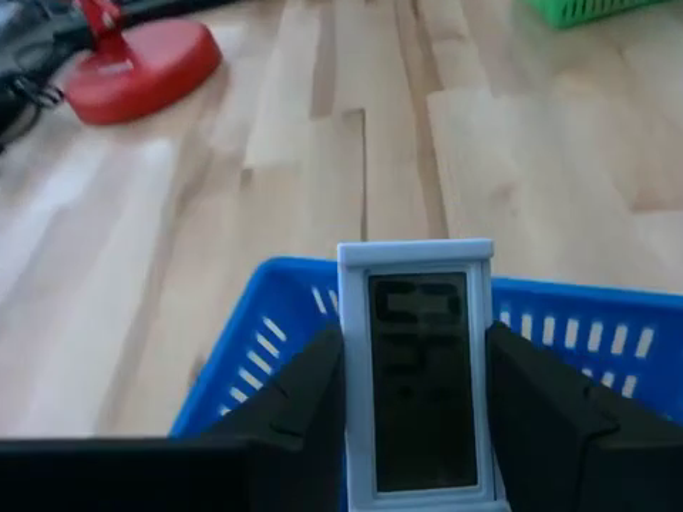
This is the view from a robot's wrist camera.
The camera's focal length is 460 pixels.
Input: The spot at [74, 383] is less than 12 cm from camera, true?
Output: no
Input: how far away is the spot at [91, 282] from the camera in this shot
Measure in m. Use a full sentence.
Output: The estimated depth of the spot at [91, 282] from the camera is 0.289 m.
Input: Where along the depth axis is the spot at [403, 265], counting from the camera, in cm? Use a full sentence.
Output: The depth of the spot at [403, 265] is 9.6 cm.
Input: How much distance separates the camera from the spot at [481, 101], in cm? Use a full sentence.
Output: The camera sees the spot at [481, 101] at a depth of 29.9 cm.
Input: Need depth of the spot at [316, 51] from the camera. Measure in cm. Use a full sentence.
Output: The z-distance from the camera to the spot at [316, 51] is 41.0 cm.
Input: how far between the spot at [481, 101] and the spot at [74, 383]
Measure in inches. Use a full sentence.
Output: Going straight from the spot at [481, 101] to the spot at [74, 383] covers 11.3 in.
